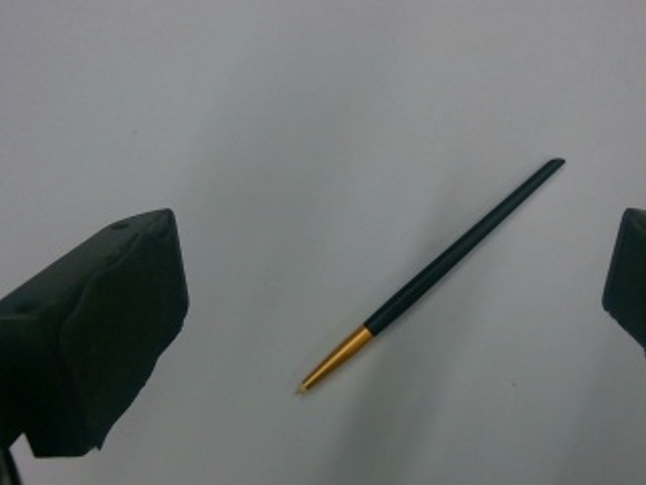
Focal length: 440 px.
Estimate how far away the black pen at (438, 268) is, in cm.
18.7
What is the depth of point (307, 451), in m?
0.181
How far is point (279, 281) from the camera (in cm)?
19.2
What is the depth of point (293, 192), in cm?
19.6
